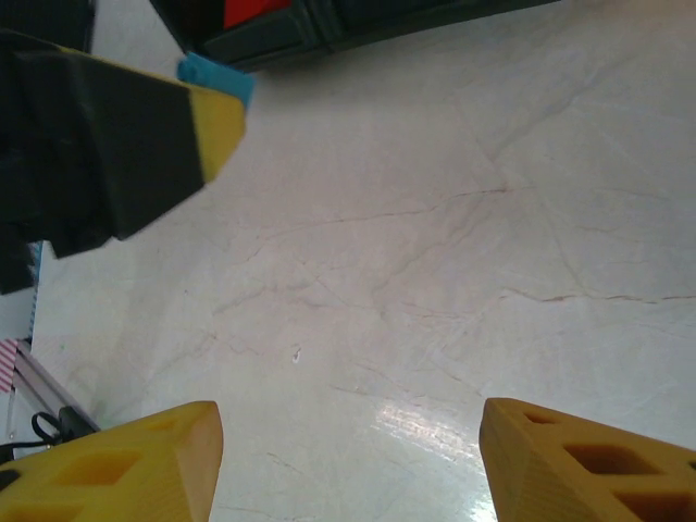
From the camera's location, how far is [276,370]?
286mm

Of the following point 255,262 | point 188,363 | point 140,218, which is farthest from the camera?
point 188,363

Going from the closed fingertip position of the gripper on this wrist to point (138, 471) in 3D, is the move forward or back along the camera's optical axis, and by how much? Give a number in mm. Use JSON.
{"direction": "back", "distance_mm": 30}

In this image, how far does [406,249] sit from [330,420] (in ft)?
0.370

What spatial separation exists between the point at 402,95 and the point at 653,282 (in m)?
0.149

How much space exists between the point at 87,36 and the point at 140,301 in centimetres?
34.6

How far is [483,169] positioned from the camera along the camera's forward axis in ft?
0.665

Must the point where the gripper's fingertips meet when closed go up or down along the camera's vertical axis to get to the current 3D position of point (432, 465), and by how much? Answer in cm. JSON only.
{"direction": "down", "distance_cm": 6.7}

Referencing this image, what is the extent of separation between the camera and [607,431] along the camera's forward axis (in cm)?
7.3

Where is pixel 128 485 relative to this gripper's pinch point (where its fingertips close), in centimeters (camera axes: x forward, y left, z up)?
(-3.4, 3.1, 0.4)

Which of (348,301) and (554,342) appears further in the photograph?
(348,301)

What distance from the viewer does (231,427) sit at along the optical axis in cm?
31.4

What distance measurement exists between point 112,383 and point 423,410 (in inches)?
14.19

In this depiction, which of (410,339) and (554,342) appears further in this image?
(410,339)

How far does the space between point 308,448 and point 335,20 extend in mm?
243

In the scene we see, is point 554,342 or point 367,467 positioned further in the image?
point 367,467

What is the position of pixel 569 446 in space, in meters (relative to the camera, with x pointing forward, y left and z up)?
(0.069, -0.037, -0.030)

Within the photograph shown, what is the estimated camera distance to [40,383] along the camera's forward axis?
576mm

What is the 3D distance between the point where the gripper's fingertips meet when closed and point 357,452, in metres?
0.165

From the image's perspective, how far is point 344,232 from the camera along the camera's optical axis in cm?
25.4

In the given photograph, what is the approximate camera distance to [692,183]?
0.153 m

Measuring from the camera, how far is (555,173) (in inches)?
7.19

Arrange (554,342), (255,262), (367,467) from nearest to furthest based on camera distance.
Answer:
1. (554,342)
2. (367,467)
3. (255,262)

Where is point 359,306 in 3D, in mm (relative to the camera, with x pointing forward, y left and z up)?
(245, -9, -25)

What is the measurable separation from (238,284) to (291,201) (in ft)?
0.254

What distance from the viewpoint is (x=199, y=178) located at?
0.536ft

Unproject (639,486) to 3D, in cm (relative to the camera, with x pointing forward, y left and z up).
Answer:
(5.8, -4.1, -3.1)
